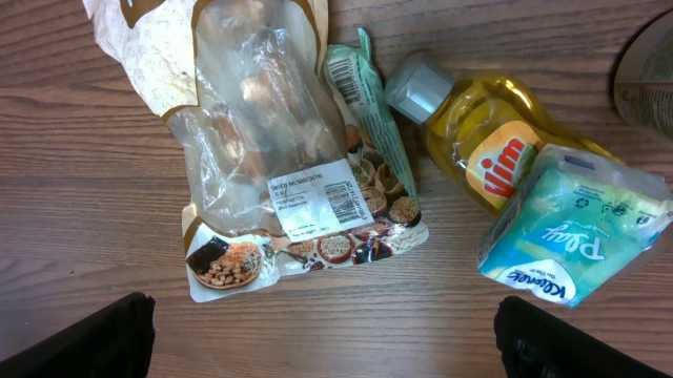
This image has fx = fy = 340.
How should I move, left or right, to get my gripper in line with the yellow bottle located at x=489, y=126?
right
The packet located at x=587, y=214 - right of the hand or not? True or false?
true
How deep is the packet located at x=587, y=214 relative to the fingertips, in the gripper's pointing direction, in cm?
5.3 cm
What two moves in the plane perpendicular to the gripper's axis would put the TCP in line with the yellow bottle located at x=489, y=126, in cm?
right by 7.5 cm; up by 3.0 cm
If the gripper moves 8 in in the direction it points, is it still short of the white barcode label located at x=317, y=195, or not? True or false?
false
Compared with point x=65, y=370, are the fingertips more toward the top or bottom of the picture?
top
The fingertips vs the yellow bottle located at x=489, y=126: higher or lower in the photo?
lower
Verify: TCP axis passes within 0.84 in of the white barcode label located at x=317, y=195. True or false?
true
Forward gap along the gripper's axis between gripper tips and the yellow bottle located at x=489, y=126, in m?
0.090 m
